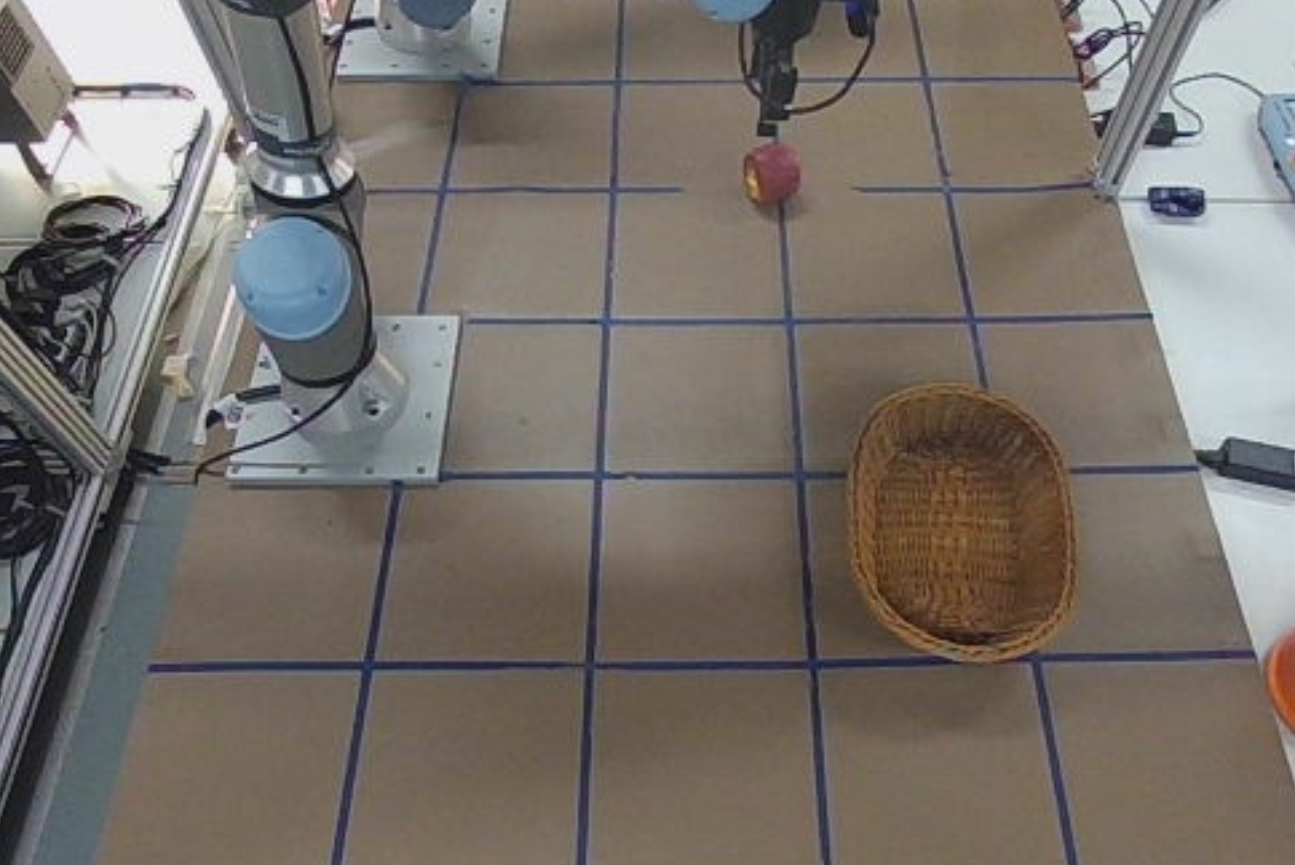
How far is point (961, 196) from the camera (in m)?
1.408
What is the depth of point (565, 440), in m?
1.204
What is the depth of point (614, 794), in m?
0.996
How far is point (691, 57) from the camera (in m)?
1.567
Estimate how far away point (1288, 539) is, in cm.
122.0
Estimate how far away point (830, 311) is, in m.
1.304
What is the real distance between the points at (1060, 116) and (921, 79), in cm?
22.1
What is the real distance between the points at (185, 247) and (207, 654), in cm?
158.0
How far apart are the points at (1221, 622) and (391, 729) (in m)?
0.902
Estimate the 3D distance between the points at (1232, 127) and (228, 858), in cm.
175.1
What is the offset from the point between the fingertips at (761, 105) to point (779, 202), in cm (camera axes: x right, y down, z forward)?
4.4, 3.0, 25.2
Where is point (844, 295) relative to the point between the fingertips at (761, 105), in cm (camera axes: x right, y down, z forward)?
12.3, 17.9, 17.7
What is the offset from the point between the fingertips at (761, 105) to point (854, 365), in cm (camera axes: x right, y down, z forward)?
12.8, 28.2, 11.7
